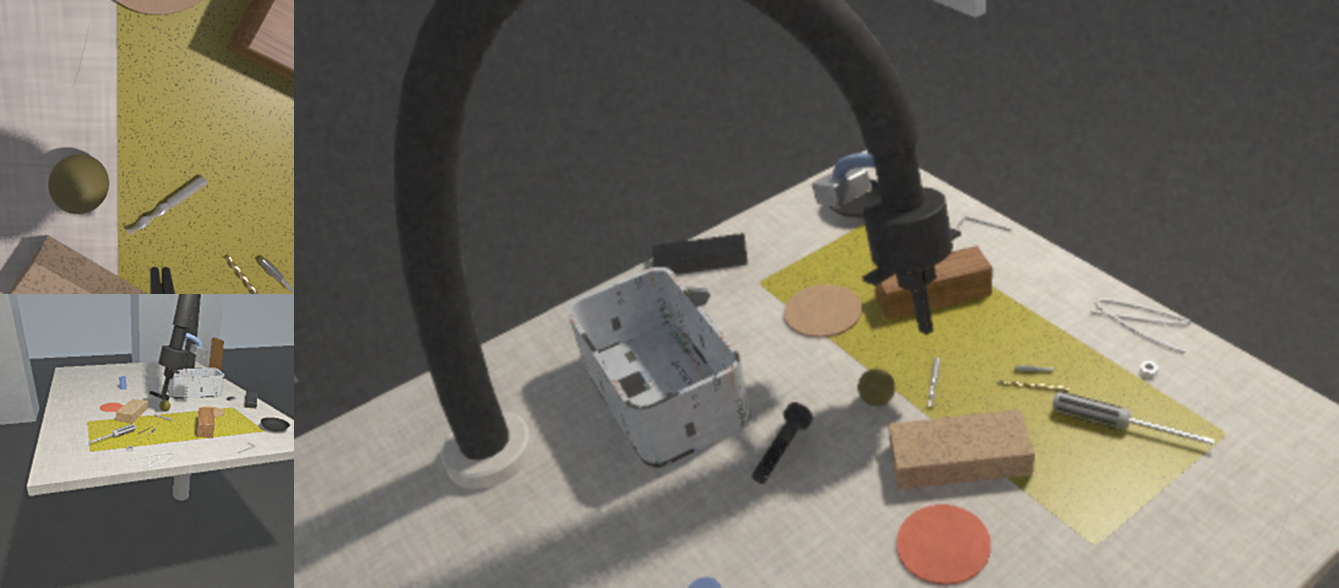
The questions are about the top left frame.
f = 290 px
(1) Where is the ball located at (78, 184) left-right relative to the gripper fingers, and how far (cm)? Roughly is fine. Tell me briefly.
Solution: I'd say 5 centimetres left.
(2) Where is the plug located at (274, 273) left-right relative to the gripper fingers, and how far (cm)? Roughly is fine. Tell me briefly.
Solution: I'd say 10 centimetres right.
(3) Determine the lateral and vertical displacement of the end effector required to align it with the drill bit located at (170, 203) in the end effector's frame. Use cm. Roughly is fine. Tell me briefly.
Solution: You'd go 1 centimetre right and 2 centimetres up.
